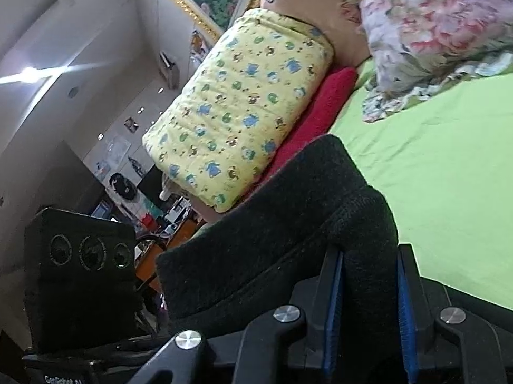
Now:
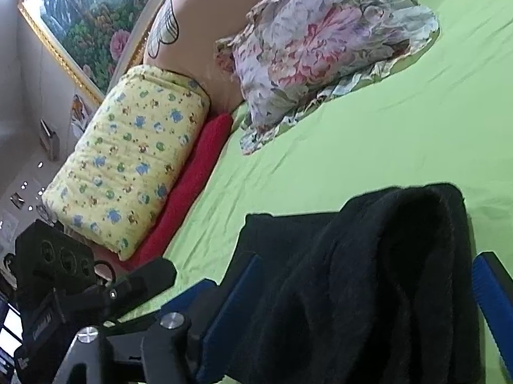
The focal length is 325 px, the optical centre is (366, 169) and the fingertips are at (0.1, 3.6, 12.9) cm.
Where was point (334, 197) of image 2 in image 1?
[464, 218]
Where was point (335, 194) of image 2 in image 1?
[466, 214]
